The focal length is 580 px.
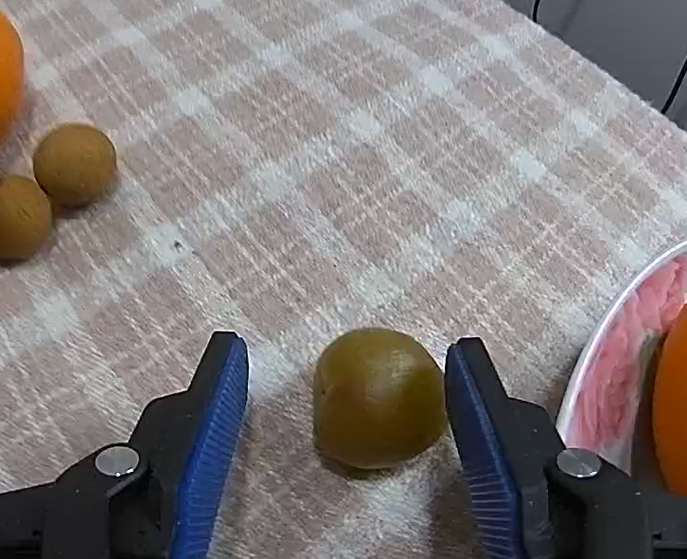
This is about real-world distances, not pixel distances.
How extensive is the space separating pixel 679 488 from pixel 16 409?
6.57 inches

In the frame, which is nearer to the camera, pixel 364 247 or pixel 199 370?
pixel 199 370

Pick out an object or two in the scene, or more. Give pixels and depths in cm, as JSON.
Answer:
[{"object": "cloth-covered table", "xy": [337, 61], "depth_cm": 21.2}, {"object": "greenish-brown fruit", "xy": [379, 397], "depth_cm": 12.5}, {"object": "flowered plate", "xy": [611, 373], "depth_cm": 13.0}]

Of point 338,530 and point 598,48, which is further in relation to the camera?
point 598,48

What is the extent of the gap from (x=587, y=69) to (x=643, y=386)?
15.3 cm

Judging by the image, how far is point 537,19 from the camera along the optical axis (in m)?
0.432

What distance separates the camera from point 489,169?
0.636 ft

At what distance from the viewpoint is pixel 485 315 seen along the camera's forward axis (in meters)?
0.166

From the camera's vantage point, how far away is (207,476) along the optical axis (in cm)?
8.7

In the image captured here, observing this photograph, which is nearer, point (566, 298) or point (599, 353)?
point (599, 353)

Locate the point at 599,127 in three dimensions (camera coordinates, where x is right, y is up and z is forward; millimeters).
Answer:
(103, 58, 211)

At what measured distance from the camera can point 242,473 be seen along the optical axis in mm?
138

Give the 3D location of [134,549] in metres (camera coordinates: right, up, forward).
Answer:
(-0.027, -0.036, 0.067)

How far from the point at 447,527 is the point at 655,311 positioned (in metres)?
0.077

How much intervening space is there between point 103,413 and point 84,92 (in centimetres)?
12.1

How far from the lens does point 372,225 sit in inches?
6.98

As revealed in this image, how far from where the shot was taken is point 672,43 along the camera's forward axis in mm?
353

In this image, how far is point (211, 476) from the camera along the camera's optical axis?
3.52 inches
